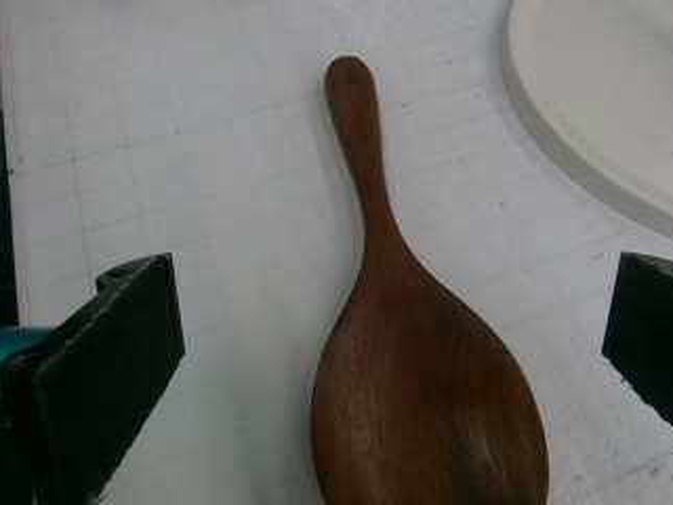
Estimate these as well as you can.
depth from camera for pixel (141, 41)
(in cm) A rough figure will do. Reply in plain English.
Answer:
Looking through the camera, pixel (141, 41) is about 24 centimetres away.
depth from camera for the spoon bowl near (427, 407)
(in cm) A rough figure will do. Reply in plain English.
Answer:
Looking through the camera, the spoon bowl near (427, 407) is about 15 centimetres away.
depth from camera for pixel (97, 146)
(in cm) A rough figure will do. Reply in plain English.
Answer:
Looking through the camera, pixel (97, 146) is about 21 centimetres away.
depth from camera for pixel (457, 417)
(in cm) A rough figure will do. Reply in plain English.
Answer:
Looking through the camera, pixel (457, 417) is about 15 centimetres away.
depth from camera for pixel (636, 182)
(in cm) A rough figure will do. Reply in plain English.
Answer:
Looking through the camera, pixel (636, 182) is about 19 centimetres away.
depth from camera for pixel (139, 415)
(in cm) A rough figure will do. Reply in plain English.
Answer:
Looking through the camera, pixel (139, 415) is about 8 centimetres away.
